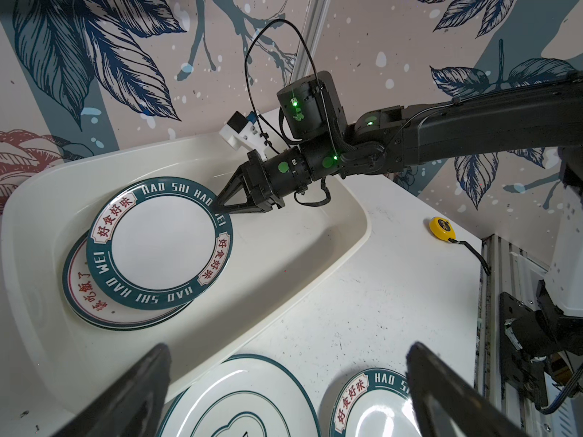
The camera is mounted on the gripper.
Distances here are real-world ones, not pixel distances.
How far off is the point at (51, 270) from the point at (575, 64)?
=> ~91.7 cm
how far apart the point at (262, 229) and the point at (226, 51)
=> ~38.8 cm
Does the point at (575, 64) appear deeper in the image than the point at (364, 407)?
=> yes
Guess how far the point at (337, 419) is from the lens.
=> ~30.8 cm
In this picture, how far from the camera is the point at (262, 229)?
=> ~46.9 cm
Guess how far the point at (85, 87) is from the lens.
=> ~36.9 cm
